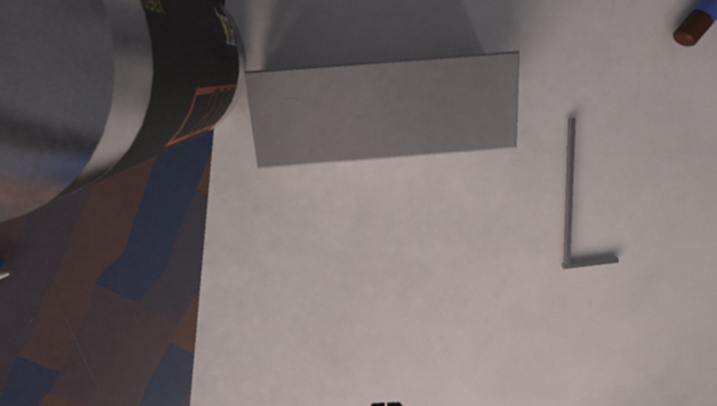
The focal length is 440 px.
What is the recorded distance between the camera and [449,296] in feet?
0.759

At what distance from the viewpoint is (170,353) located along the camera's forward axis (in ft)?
0.765

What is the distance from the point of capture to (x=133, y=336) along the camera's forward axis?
0.752ft

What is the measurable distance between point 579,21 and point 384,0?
3.44 inches

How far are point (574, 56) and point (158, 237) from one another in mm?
213

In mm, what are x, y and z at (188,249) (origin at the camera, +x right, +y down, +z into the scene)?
(-84, 23, 217)

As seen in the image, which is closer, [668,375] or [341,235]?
[341,235]

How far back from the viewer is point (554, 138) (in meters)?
0.210

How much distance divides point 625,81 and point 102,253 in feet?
0.861

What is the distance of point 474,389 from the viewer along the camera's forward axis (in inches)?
9.79

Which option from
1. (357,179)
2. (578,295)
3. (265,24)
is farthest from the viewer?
(578,295)

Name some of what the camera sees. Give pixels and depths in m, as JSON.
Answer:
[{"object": "hex key", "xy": [569, 207], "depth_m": 0.217}, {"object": "bottle", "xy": [94, 86], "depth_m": 0.077}, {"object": "block", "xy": [383, 109], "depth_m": 0.164}]

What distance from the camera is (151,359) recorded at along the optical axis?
234 mm

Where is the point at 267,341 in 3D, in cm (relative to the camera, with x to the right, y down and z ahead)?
(-4.8, 7.4, 23.4)

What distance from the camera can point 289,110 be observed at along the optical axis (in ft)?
0.534

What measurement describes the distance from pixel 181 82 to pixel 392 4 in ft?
0.363

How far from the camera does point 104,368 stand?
234mm

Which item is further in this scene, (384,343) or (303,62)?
(384,343)
